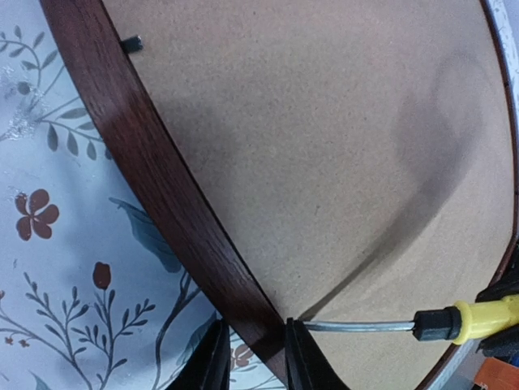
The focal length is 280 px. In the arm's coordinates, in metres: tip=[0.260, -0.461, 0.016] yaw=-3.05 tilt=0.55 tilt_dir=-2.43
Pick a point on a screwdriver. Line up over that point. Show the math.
Screwdriver: at (464, 321)
Going straight down, the gripper lands at: (257, 331)
Error right in the picture ≈ 0.067 m
Error up in the picture ≈ 0.003 m
Picture right, in the arm's axes = (cos(yaw), sin(yaw)) = (cos(-3.05), sin(-3.05)) = (-0.996, -0.091)
Picture up, in the arm's axes = (-sin(yaw), cos(yaw)) = (0.091, -0.996)
Move = error right × picture right + error up × picture up = 0.067 × (-0.996, -0.091) + 0.003 × (0.091, -0.996) = (-0.066, -0.009) m
New position = tip + move = (0.260, -0.461) + (-0.066, -0.009) = (0.194, -0.470) m
Length of the move = √((-0.066)² + (-0.009)²) = 0.067 m
Lined up to begin with (within 0.02 m)? 0.067 ≥ 0.02, so no
